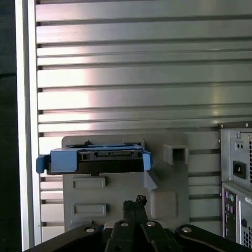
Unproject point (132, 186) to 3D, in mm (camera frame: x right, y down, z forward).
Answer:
(11, 103, 357)

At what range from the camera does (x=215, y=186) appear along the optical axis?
1.204 ft

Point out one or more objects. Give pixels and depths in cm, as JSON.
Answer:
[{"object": "disk", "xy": [95, 160], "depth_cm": 21.2}]

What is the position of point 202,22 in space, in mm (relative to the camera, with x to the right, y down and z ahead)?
(135, -184, 372)

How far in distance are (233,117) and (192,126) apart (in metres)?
0.075

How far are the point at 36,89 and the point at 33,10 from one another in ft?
0.474

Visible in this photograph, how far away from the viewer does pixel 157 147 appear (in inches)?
14.25

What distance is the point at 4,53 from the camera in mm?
1195

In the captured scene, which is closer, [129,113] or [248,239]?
[248,239]

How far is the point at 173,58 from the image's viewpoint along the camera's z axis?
0.371 meters

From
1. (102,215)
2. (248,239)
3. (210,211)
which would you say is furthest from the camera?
(210,211)

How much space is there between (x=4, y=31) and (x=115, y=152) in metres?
1.349

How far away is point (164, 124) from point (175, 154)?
0.188ft

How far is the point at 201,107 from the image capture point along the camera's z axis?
370 millimetres

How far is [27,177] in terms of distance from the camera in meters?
0.360

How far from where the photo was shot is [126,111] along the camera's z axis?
368 millimetres

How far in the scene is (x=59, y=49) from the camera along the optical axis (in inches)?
14.50

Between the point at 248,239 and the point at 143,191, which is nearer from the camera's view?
the point at 248,239
